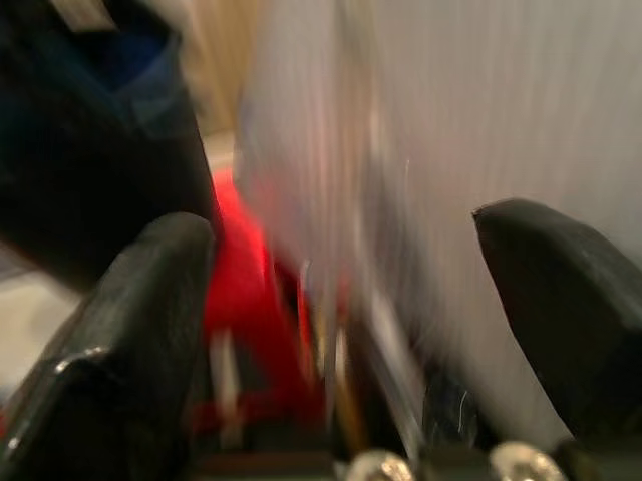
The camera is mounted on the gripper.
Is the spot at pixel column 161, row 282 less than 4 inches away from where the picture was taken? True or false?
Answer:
true
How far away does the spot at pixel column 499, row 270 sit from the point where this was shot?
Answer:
3.7 inches
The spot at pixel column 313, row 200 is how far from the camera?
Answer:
11.8 inches
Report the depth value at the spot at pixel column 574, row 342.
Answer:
2.7 inches
